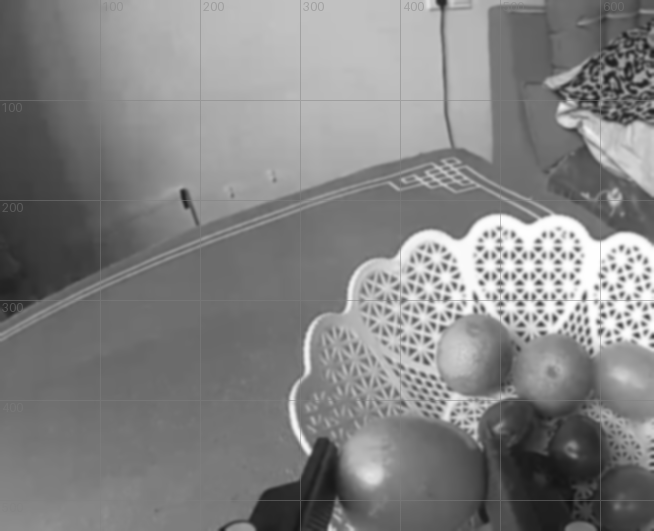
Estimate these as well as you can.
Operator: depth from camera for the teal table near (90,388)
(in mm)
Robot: 271 mm
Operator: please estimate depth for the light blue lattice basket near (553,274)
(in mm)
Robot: 225 mm
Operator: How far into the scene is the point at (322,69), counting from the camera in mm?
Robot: 1270 mm
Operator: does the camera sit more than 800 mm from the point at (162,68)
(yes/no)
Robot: yes
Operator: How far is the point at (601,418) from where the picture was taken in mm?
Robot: 171 mm
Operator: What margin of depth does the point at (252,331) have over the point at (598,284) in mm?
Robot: 75 mm
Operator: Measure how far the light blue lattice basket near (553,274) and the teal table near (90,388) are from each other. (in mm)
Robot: 311 mm
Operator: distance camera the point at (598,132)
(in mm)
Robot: 1138 mm
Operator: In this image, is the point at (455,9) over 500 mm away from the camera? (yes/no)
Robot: yes
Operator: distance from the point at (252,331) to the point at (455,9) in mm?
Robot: 1452 mm
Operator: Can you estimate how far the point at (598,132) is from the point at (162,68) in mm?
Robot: 1298 mm
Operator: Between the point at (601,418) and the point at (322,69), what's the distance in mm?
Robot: 1303 mm
